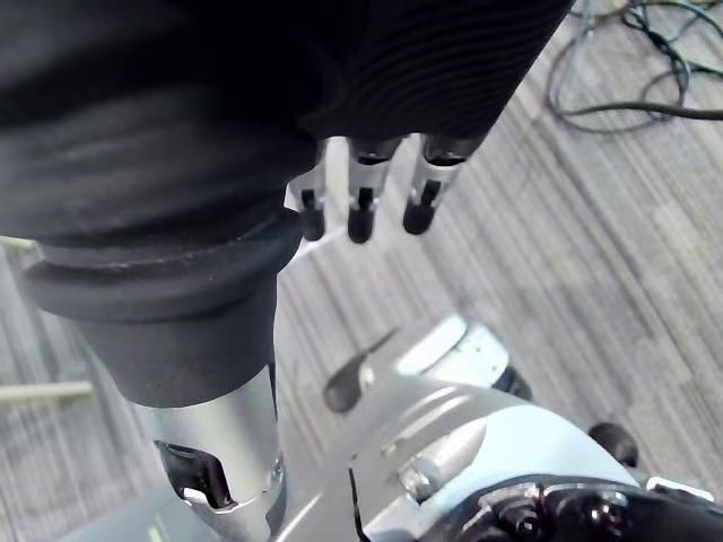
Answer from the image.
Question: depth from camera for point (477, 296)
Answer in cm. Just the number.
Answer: 62.0

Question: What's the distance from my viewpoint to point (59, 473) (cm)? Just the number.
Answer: 74.2

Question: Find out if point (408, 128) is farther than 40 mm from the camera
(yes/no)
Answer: Yes

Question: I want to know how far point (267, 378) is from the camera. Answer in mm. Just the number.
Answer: 74

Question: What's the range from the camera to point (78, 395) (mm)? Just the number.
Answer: 752

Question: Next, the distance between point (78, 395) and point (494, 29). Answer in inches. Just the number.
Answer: 38.5

